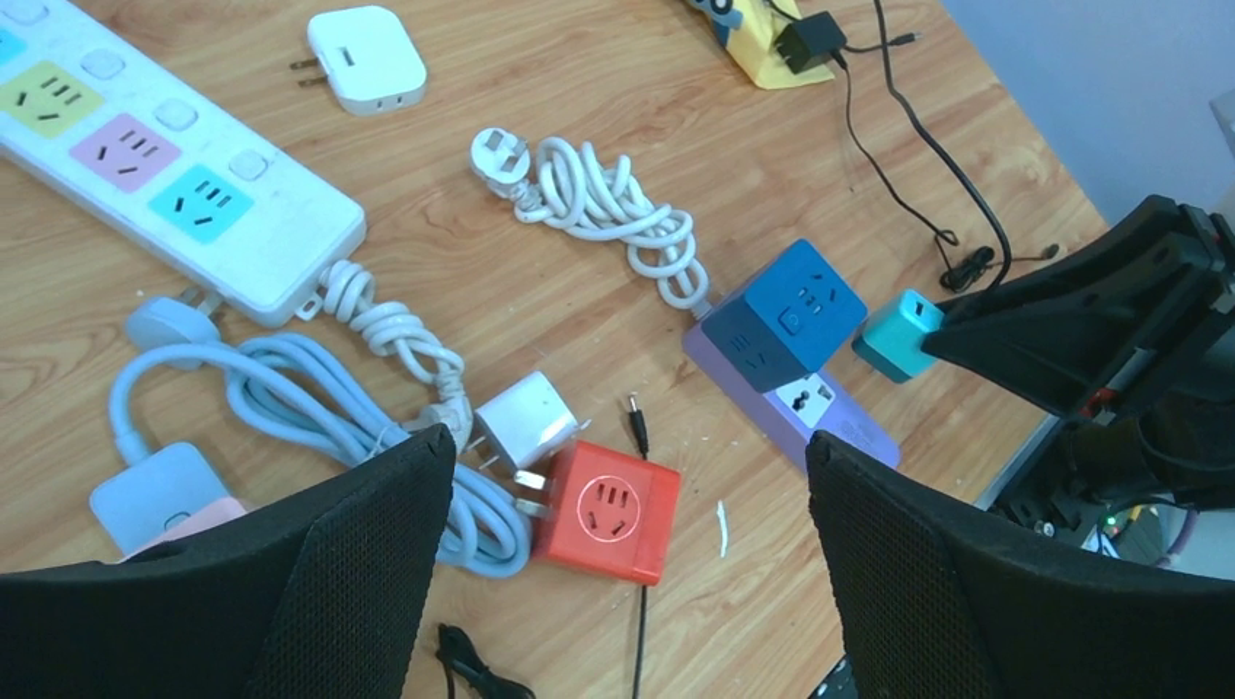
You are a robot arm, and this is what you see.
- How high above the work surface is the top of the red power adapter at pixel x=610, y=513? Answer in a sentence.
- The top of the red power adapter at pixel x=610, y=513 is 6.0 centimeters above the work surface.
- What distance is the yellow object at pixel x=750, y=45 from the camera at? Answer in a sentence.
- Seen from the camera, the yellow object at pixel x=750, y=45 lies at a depth of 48.5 centimeters.
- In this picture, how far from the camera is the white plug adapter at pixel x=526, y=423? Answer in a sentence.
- The estimated depth of the white plug adapter at pixel x=526, y=423 from the camera is 33.9 centimeters.
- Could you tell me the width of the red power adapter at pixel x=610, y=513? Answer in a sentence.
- The width across the red power adapter at pixel x=610, y=513 works out to 6.2 centimeters.
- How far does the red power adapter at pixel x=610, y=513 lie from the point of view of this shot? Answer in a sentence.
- Along the camera's viewing axis, the red power adapter at pixel x=610, y=513 is 30.7 centimeters out.
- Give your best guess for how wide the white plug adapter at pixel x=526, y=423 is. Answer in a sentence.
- The physical width of the white plug adapter at pixel x=526, y=423 comes out to 4.5 centimeters.
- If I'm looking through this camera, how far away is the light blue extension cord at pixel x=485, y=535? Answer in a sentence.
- The camera's distance to the light blue extension cord at pixel x=485, y=535 comes out to 32.8 centimeters.
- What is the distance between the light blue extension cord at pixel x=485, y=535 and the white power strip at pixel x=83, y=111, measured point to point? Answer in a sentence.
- distance from the light blue extension cord at pixel x=485, y=535 to the white power strip at pixel x=83, y=111 is roughly 28.8 centimeters
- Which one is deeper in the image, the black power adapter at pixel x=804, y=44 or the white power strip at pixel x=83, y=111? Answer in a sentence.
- Of the white power strip at pixel x=83, y=111 and the black power adapter at pixel x=804, y=44, the more distant from the viewpoint is the black power adapter.
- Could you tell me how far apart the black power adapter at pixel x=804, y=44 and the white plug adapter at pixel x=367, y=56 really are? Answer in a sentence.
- Taking depth into account, the black power adapter at pixel x=804, y=44 and the white plug adapter at pixel x=367, y=56 are 33.8 centimeters apart.
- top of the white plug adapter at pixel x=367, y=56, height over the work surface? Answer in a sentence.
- The top of the white plug adapter at pixel x=367, y=56 is 1.7 centimeters above the work surface.
